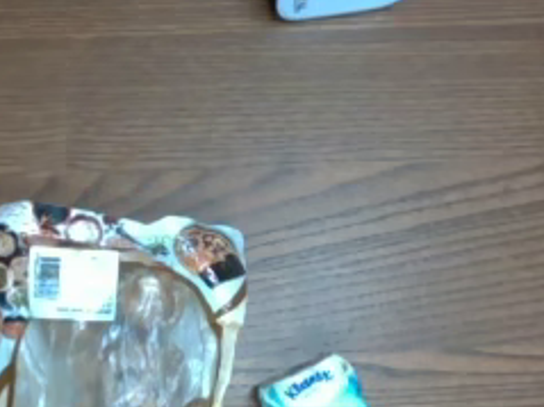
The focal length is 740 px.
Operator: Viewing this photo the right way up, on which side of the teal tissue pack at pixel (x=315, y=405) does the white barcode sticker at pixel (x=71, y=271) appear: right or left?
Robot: left
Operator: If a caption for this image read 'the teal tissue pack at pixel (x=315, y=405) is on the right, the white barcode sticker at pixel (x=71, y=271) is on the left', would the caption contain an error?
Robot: no
